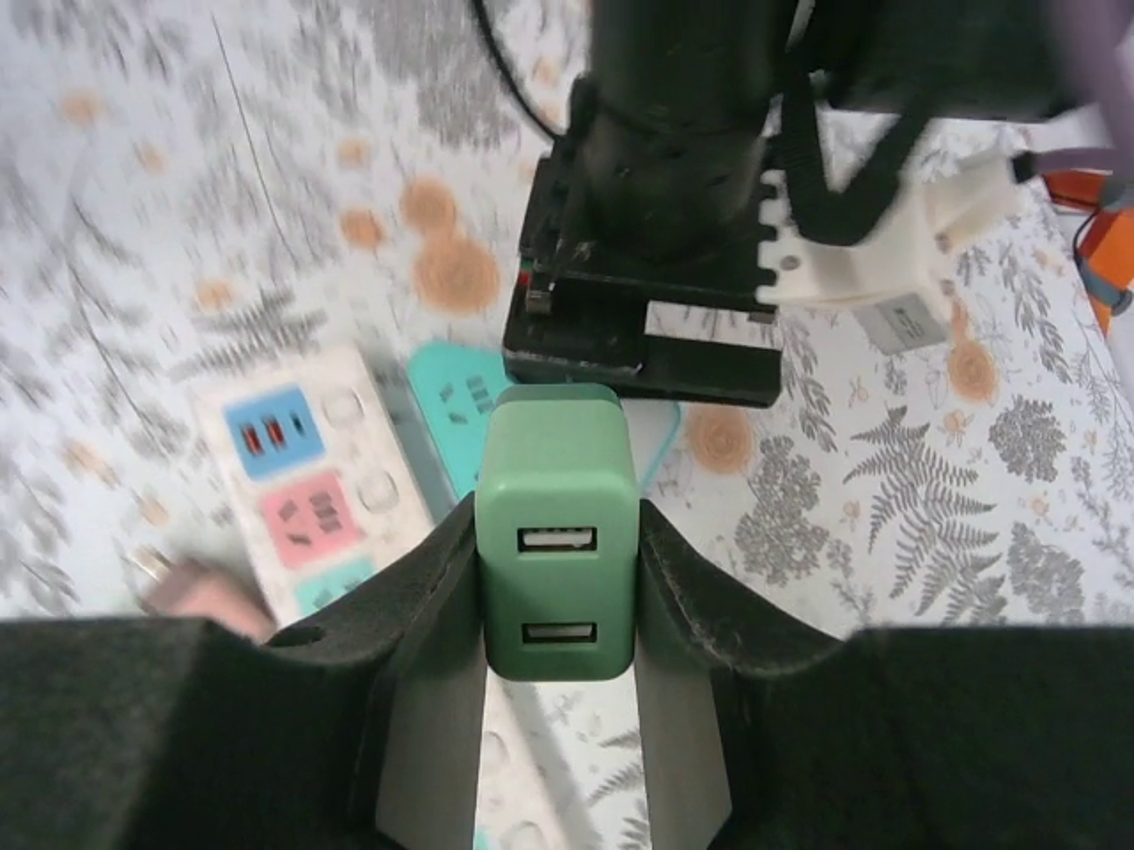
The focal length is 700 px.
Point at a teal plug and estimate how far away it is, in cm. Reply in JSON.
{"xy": [557, 494], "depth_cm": 10.8}
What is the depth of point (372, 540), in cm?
31.1
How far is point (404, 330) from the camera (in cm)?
36.6
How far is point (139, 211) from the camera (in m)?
0.34
